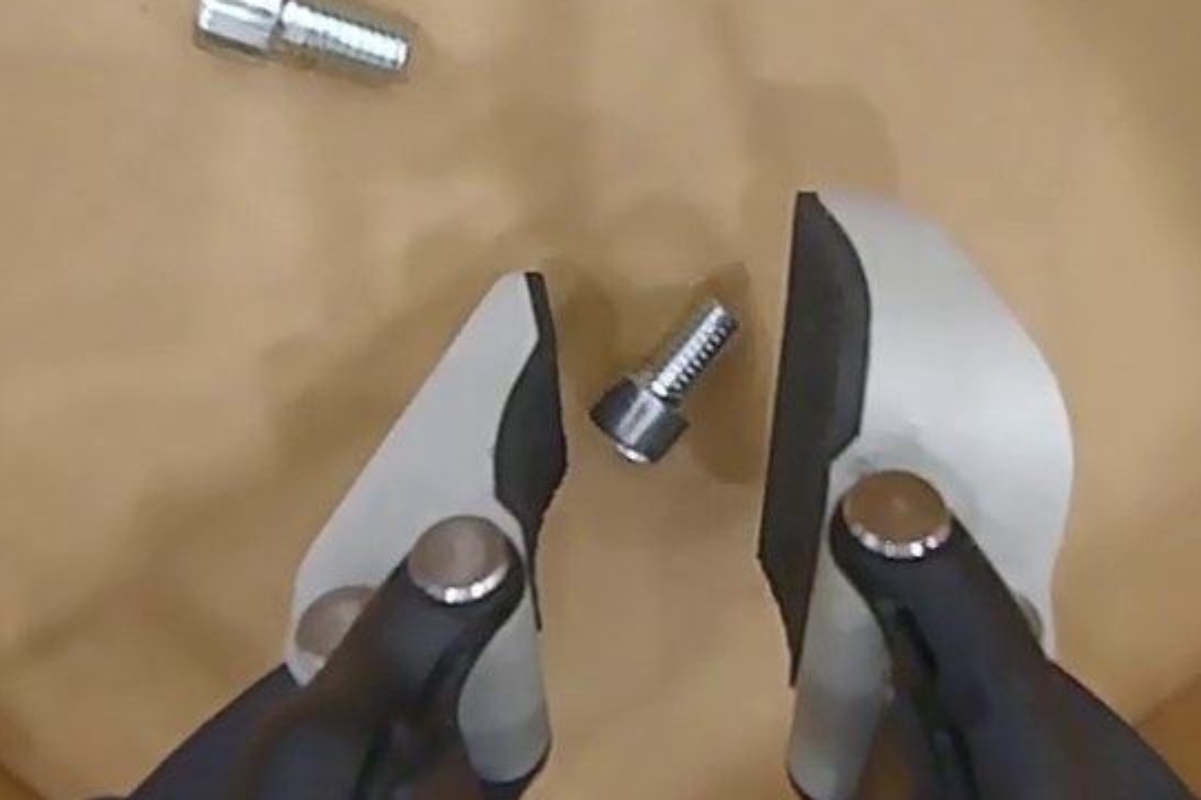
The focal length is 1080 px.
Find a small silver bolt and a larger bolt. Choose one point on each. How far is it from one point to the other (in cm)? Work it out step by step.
Small silver bolt: at (661, 391), depth ≈ 13.9 cm
Larger bolt: at (304, 34), depth ≈ 12.0 cm
Gap in the image plane ≈ 5.8 cm
Depth gap = 13.9 - 12.0 = 1.9 cm
Straight-line distance = √(gap in the image plane² + depth gap²) = √(5.8² + 1.9²) = 6.1 cm
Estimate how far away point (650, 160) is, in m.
0.135
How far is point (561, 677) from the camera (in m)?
0.160
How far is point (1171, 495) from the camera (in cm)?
16.4
